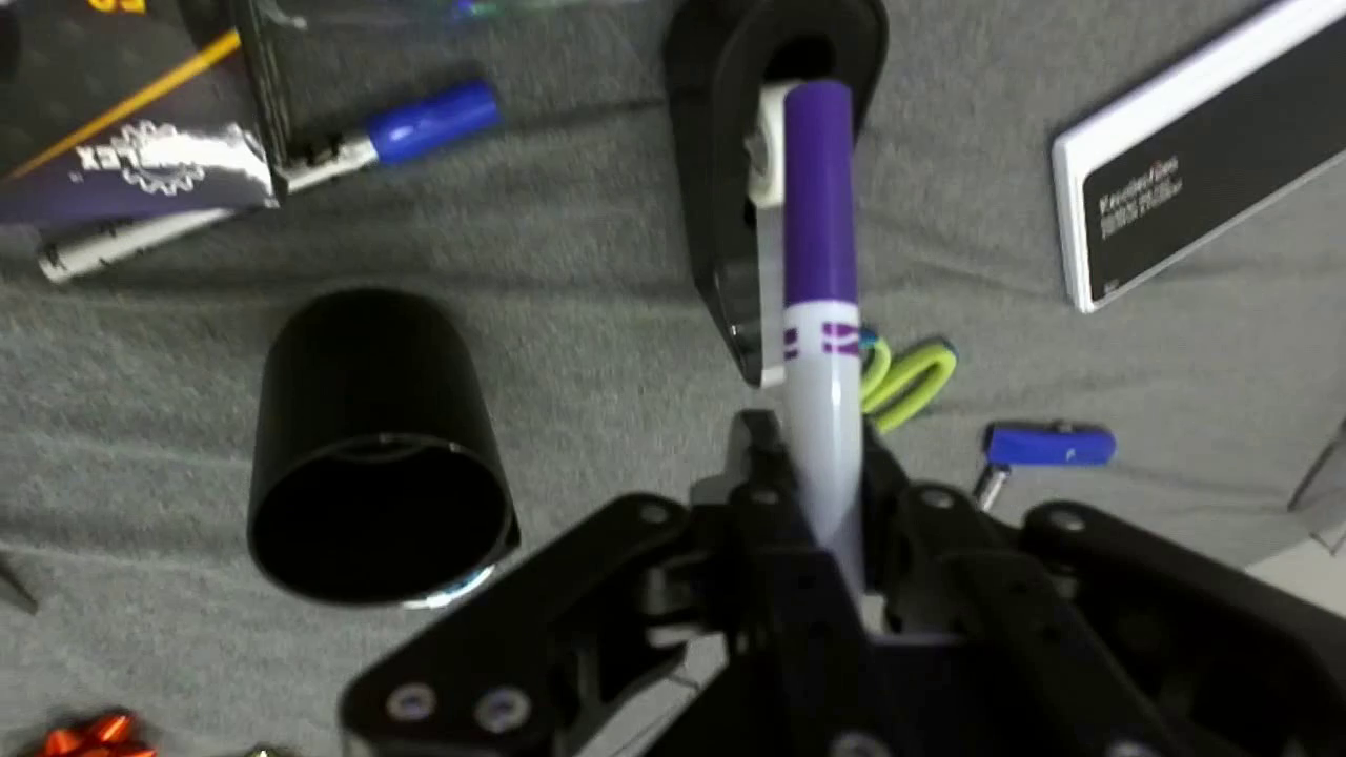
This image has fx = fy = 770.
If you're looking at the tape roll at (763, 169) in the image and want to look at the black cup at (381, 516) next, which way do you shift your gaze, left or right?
left

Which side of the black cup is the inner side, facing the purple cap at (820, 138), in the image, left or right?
right

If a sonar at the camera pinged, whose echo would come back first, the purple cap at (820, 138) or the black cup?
the purple cap

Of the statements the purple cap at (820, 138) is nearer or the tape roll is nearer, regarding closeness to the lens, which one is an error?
the tape roll is nearer

